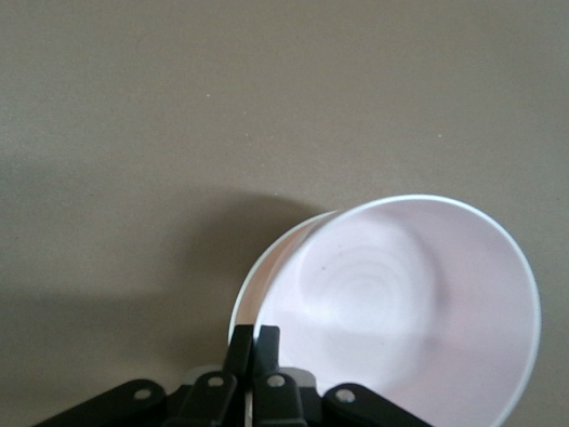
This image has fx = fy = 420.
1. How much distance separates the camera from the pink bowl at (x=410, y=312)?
202 millimeters.
